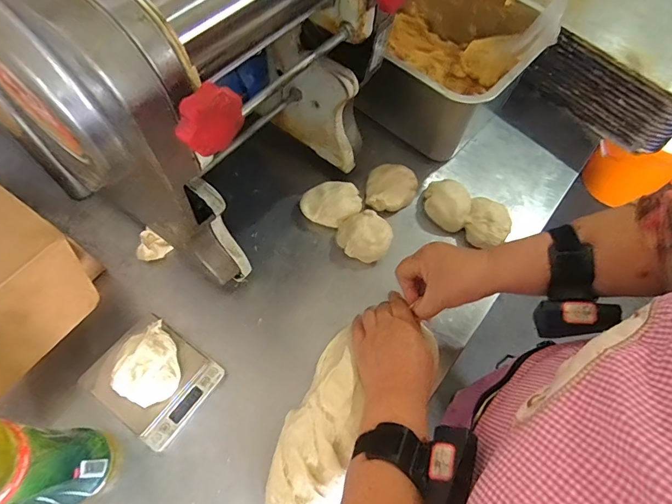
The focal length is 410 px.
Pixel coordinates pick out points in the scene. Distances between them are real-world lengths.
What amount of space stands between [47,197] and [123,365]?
1.012 feet

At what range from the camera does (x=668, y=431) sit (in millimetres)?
188

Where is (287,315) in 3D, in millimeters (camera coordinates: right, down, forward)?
(-61, 82, 526)

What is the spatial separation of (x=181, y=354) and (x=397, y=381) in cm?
25.9

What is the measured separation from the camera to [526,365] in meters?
0.41

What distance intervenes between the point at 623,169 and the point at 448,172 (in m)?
1.19

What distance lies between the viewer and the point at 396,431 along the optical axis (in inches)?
13.93

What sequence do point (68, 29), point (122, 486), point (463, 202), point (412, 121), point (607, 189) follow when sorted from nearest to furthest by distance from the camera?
point (68, 29)
point (122, 486)
point (463, 202)
point (412, 121)
point (607, 189)

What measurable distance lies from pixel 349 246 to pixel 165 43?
34.2cm

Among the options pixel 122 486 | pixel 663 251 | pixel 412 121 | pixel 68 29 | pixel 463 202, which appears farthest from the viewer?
pixel 412 121

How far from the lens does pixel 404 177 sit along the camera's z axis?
1.953 ft

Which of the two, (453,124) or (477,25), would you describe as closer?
(453,124)

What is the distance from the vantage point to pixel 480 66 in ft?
1.92

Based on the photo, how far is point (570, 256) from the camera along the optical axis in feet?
1.17

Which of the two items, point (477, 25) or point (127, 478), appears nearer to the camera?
point (127, 478)

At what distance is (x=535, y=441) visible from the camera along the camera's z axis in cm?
23.8

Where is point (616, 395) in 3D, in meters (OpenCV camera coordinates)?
(0.156, 0.079, 0.215)

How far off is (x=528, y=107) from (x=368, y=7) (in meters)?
0.49

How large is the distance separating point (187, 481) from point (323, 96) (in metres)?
0.46

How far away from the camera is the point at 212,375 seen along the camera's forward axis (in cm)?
48.4

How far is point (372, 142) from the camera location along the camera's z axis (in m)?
0.66

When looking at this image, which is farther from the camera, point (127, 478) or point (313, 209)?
point (313, 209)

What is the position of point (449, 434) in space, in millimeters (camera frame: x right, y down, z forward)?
(97, 156, 340)
